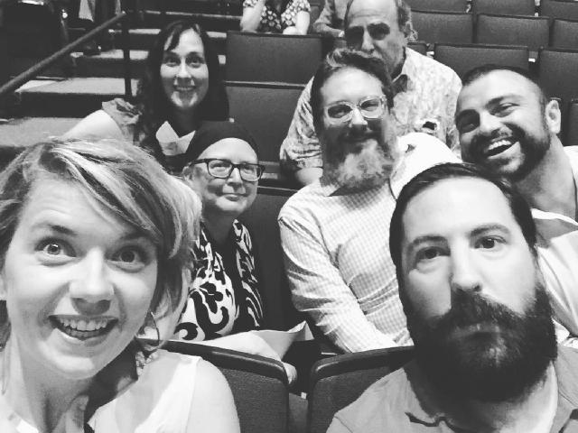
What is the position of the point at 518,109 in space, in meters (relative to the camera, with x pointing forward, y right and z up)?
(1.05, 0.39, 0.18)

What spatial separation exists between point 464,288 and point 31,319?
1.42 feet

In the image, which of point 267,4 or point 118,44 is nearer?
point 267,4

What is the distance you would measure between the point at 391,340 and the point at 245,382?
0.37 metres

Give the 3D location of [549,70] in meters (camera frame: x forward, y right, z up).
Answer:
(2.29, 0.96, 0.54)

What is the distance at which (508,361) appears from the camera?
64 cm

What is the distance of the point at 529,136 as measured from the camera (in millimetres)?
1034

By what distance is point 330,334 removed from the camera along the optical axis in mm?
1044

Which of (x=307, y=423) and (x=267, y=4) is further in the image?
(x=267, y=4)

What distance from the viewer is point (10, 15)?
2.46 meters

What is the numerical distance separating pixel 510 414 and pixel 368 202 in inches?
21.2

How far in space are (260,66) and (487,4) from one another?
156 centimetres

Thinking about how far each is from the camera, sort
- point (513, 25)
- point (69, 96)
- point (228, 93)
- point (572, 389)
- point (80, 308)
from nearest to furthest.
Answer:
point (80, 308) → point (572, 389) → point (228, 93) → point (69, 96) → point (513, 25)

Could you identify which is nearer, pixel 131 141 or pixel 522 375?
pixel 522 375

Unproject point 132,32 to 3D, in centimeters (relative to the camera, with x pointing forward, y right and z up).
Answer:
(312, -79, 93)

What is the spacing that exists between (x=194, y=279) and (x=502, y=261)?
0.54 meters

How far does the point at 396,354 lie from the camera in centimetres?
77

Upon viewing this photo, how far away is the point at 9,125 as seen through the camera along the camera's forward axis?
201cm

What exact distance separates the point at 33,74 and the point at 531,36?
87.9 inches

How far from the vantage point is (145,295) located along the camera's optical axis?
0.63 metres

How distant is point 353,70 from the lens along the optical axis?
1.19 m

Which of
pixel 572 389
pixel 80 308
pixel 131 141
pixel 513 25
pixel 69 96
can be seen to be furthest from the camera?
pixel 513 25

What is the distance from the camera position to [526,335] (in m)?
0.65
